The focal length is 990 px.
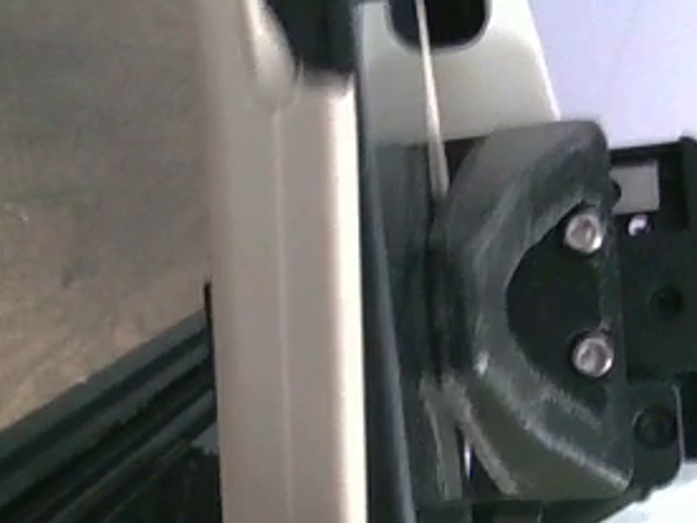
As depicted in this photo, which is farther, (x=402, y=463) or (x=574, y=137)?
(x=574, y=137)

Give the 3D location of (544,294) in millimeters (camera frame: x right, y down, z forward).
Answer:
(34, 6, 170)

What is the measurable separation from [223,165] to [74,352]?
0.361 m

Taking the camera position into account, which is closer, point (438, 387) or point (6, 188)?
point (438, 387)

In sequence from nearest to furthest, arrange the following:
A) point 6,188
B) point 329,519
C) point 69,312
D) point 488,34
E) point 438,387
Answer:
point 329,519, point 438,387, point 488,34, point 6,188, point 69,312

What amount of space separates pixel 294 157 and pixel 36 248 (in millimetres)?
342

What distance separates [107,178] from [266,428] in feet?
1.294

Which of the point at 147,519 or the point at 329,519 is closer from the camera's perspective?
the point at 329,519

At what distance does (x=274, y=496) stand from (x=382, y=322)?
0.015 metres

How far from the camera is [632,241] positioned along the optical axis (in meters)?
0.193

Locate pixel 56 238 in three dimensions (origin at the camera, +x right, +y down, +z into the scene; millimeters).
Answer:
(-118, -8, 406)

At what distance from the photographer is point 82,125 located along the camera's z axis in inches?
16.91

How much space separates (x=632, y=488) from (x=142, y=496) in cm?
29.9

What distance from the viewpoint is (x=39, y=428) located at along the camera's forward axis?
0.386 m

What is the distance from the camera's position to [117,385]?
1.465 feet

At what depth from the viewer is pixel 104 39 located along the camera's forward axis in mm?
454

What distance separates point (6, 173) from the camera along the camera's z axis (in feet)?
1.227

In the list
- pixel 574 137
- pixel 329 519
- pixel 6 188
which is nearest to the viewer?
pixel 329 519

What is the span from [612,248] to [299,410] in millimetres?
116

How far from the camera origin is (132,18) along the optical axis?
0.480 m

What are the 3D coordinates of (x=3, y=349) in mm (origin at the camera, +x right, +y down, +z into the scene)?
(-127, 33, 366)

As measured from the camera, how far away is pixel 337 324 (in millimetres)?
69

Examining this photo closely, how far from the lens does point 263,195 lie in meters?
0.070
